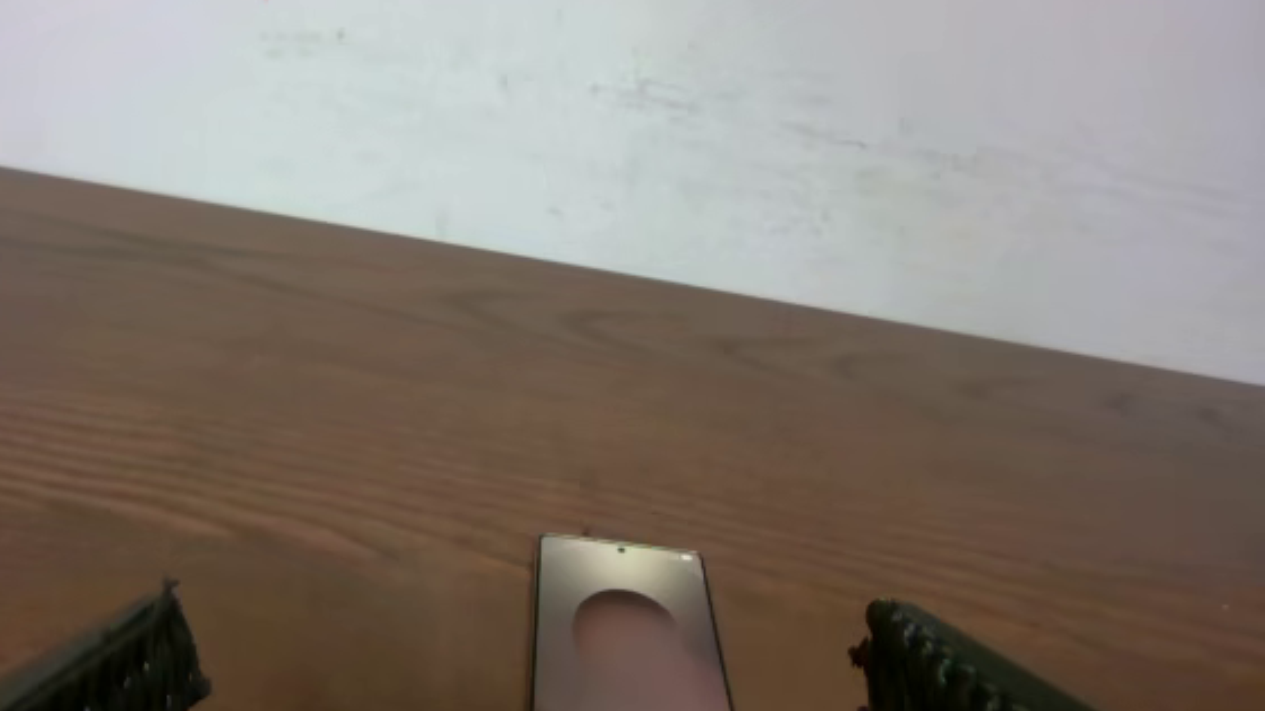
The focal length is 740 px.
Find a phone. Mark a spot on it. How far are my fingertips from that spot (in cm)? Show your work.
Where the fingertips would meet: at (542, 639), depth: about 9.5 cm
Phone: at (630, 707), depth: about 27.6 cm
Forward = object depth - fingertip depth = 27.6 - 9.5 = 18.1 cm
Right of the fingertips: about 3.1 cm
Down from the fingertips: about 9.0 cm
Distance = sqrt(forward^2 + right^2 + down^2) = sqrt(18.1^2 + 3.1^2 + 9.0^2) = 20.5 cm
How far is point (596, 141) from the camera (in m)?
0.566
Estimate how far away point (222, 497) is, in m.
0.327
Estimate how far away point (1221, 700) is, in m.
0.334
